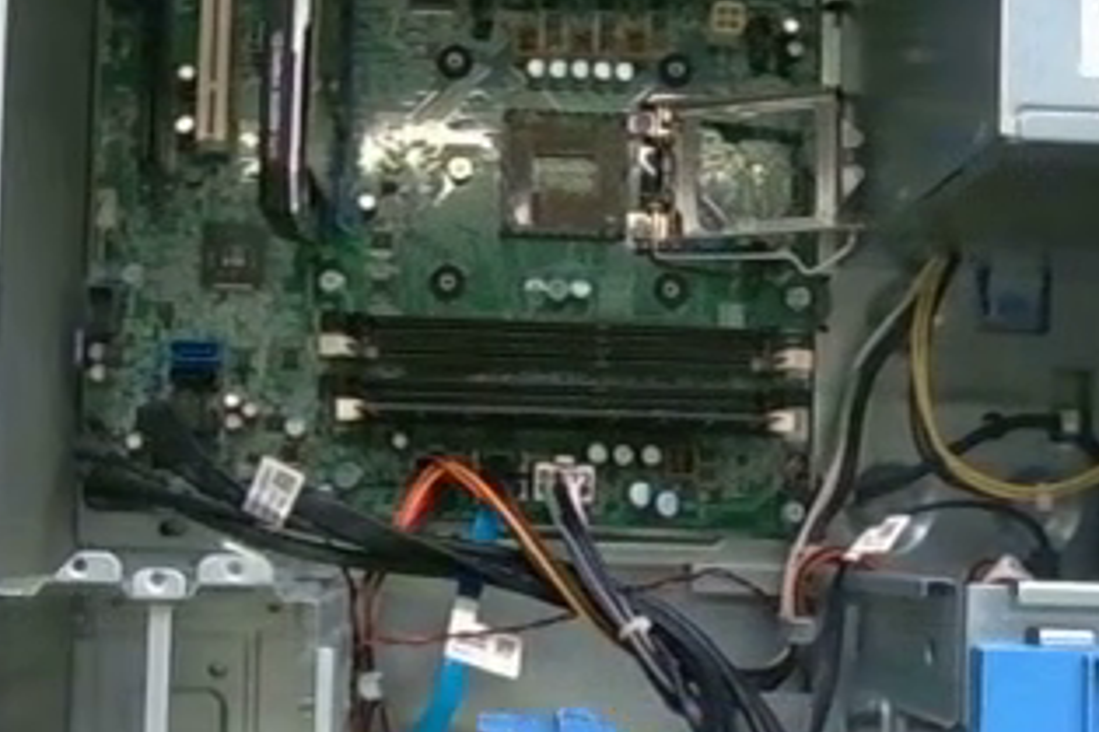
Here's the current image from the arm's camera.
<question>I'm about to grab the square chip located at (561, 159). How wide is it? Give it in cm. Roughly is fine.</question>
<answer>About 4 cm</answer>
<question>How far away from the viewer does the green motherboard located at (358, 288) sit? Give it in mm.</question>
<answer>About 464 mm</answer>
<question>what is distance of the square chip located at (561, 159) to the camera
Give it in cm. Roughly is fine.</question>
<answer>About 47 cm</answer>
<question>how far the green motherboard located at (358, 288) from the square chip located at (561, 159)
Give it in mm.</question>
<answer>About 81 mm</answer>
